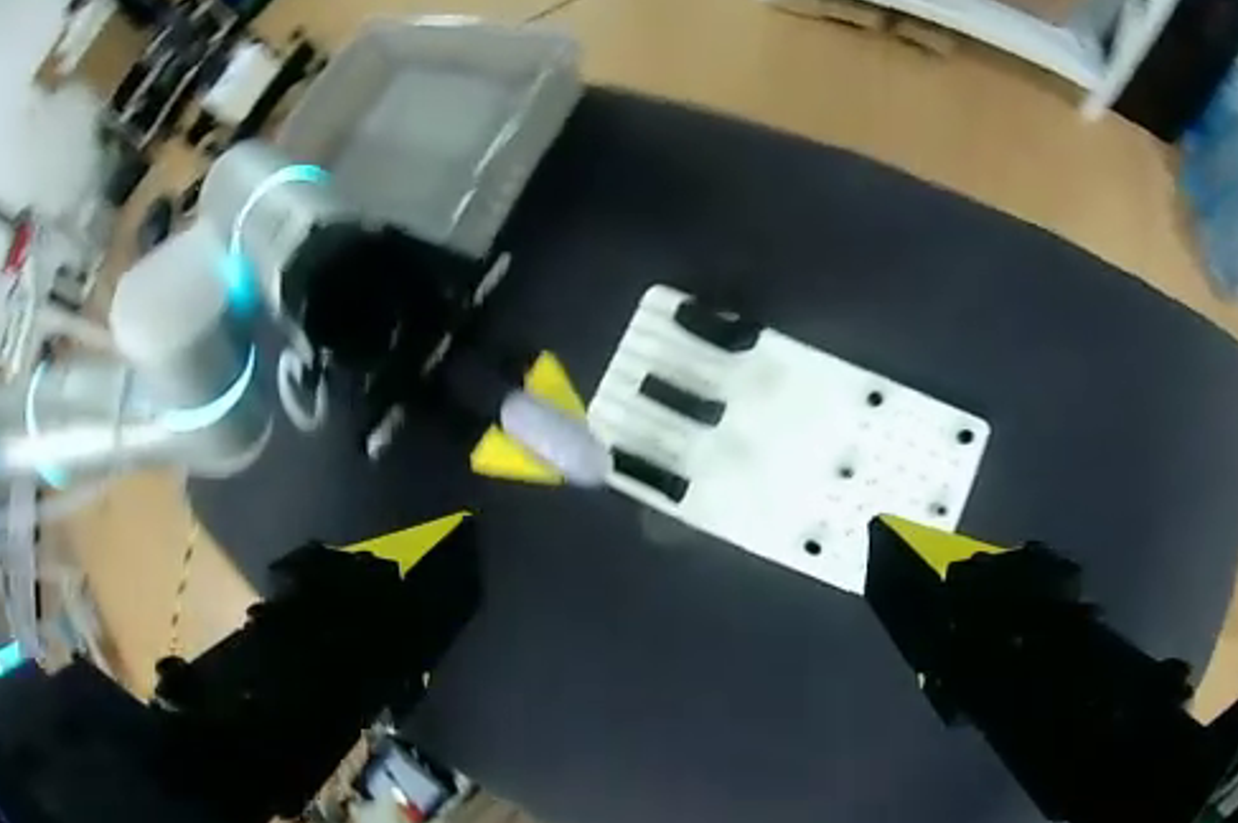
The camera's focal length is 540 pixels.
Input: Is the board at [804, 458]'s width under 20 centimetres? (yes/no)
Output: Yes
